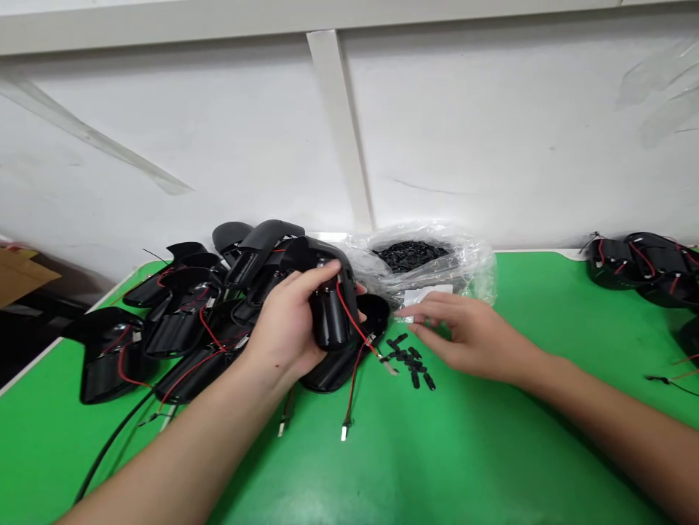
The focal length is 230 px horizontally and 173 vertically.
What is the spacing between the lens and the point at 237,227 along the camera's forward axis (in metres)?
0.369

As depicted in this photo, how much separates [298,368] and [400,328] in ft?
0.447

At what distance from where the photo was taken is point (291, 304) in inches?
7.40

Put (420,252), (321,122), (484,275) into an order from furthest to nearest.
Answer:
(420,252) → (484,275) → (321,122)

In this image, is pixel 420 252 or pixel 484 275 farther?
pixel 420 252

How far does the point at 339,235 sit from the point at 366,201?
85 millimetres

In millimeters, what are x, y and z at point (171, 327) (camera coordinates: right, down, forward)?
(-204, 101, 316)

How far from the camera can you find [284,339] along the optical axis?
18.4cm

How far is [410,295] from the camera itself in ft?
0.959

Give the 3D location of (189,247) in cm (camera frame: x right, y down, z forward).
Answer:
(-24.6, -3.2, 41.9)

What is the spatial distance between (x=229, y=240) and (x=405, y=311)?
0.276 metres

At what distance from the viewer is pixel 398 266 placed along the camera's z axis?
0.338m

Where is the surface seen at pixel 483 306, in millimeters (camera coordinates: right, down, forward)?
(129, 56, 201)

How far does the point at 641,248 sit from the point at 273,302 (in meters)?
0.522

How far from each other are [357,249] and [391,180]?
0.135m

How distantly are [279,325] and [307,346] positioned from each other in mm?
38

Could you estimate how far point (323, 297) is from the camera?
0.718ft

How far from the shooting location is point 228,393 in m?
0.182

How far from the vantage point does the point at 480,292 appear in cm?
28.9

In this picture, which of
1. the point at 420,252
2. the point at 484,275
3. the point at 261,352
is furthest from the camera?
the point at 420,252

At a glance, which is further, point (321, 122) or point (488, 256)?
point (488, 256)

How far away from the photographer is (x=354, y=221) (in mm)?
365
